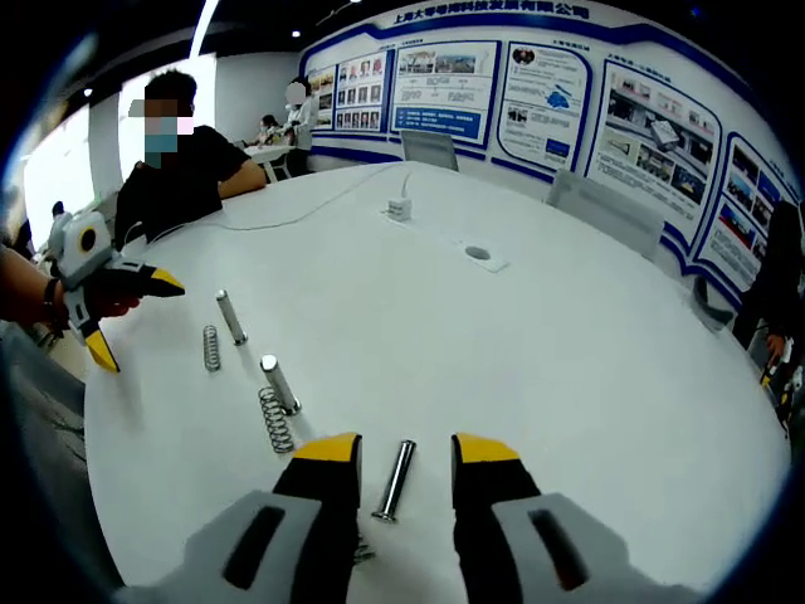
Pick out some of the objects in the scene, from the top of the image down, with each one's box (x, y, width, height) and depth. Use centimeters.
gray chair: [401, 130, 57, 41], 141.1 cm
gray chair: [546, 170, 118, 92], 59.8 cm
white power adapter: [387, 196, 24, 27], 44.1 cm
metal pin: [216, 289, 32, 57], 21.6 cm
metal spring: [203, 325, 18, 46], 19.7 cm
metal pin: [260, 355, 41, 60], 14.2 cm
metal spring: [258, 386, 36, 67], 15.9 cm
metal pin: [372, 440, 44, 82], 12.3 cm

